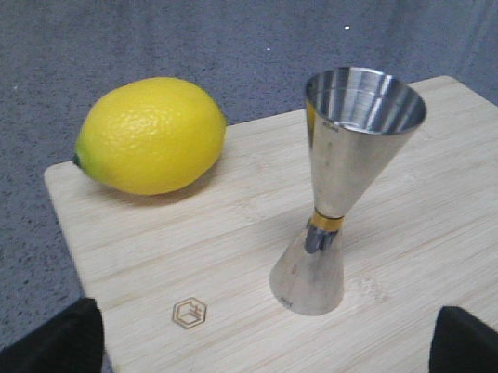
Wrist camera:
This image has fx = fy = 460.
Q: Is a rightward move in the image the correct choice for getting from the jigger to the lemon?
A: no
Q: Does dragging the jigger leftward take it away from the middle of the image?
A: no
